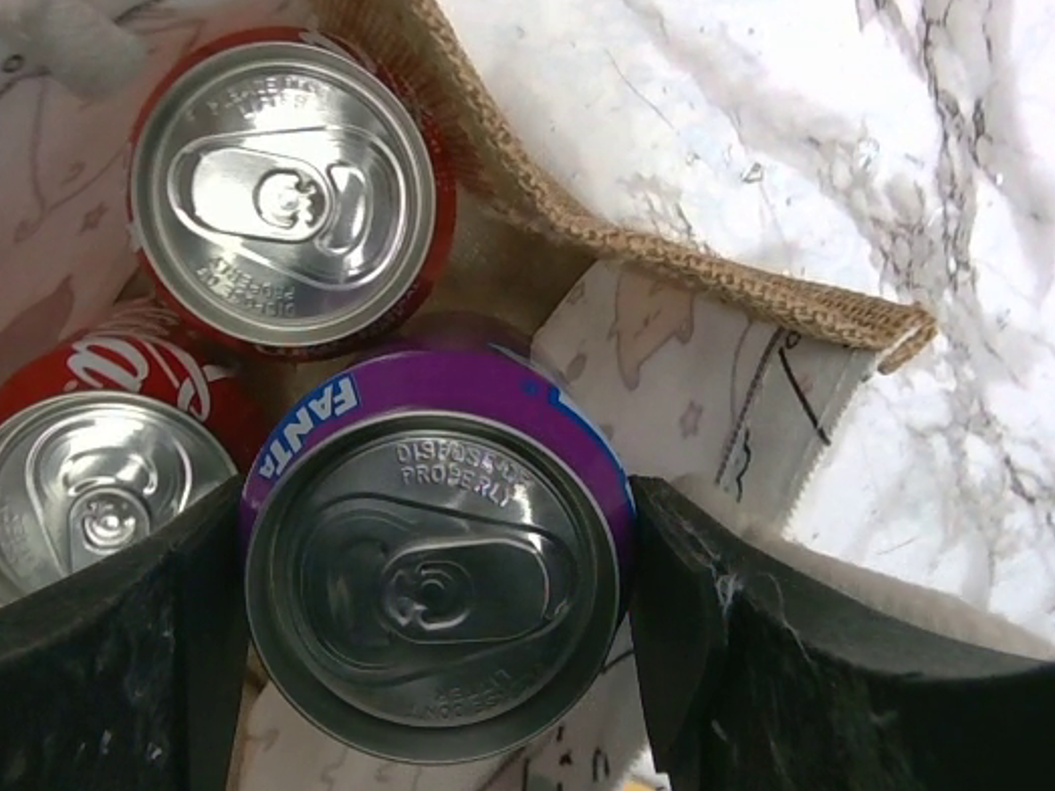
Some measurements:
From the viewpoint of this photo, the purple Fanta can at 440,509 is 11.3 cm away.
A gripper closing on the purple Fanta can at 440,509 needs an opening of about 6.1 cm.
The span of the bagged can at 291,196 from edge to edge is 5.6 cm.
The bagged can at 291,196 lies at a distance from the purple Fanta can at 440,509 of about 6.7 cm.
